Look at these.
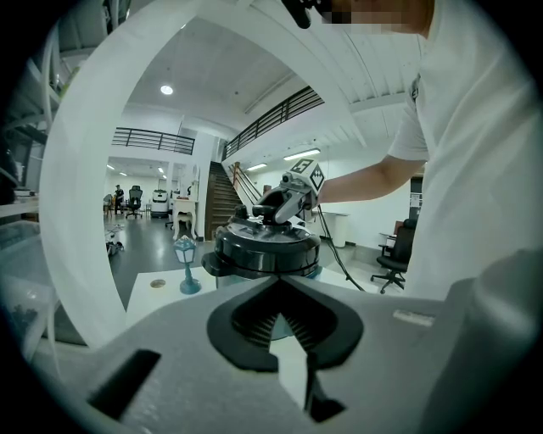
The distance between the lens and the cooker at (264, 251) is 0.20m.
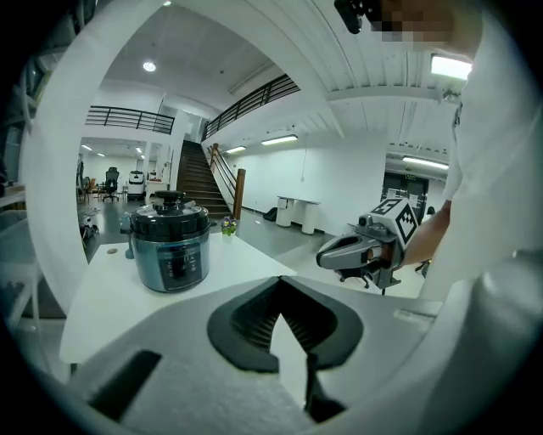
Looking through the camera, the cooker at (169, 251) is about 0.26m away.
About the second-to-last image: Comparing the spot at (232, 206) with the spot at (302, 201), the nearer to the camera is the spot at (302, 201).
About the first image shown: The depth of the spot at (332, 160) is 3.16m.
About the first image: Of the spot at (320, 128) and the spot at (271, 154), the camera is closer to the spot at (320, 128).
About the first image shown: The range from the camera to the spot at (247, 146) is 3.89m.
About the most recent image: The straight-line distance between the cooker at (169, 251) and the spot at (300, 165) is 3.57m.
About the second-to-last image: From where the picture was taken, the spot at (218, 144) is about 6.54m away.
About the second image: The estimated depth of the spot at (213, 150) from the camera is 4.19m.
